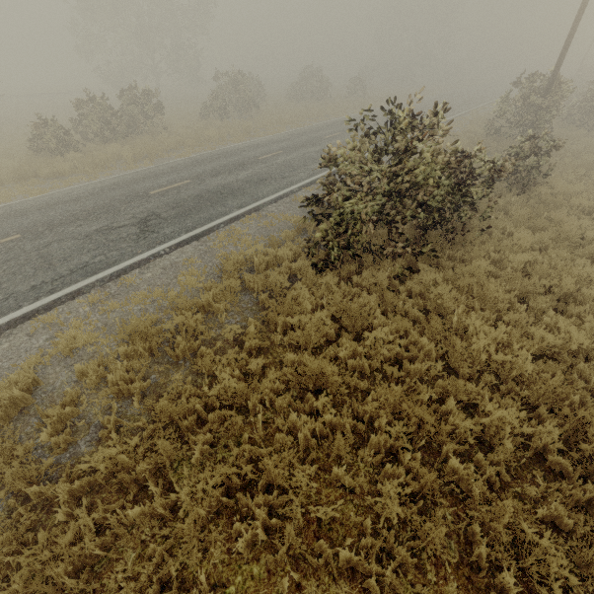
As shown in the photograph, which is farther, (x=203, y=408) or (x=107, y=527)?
(x=203, y=408)

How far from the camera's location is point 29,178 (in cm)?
1409

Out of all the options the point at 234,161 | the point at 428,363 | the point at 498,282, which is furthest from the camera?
the point at 234,161

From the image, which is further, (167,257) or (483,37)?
(483,37)

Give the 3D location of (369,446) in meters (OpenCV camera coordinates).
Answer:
(0.97, 1.99, 4.23)

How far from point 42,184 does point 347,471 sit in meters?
16.2

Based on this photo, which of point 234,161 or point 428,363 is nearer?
point 428,363

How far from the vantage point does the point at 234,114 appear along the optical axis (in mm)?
28805

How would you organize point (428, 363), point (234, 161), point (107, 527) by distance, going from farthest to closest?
point (234, 161)
point (428, 363)
point (107, 527)

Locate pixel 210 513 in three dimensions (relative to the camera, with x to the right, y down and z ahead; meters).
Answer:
(-1.03, 2.58, 3.79)

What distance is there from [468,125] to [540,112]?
5.11m

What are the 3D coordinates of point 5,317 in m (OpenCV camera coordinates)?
(-5.70, 0.39, 6.16)

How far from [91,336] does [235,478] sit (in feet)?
12.9

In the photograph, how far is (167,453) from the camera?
13.7 ft

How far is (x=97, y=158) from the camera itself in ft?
51.4

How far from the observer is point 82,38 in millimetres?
33910

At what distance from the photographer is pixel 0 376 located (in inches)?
206

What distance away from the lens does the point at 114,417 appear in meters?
4.38

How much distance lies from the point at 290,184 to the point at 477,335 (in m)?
9.20

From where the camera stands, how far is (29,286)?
6903 millimetres
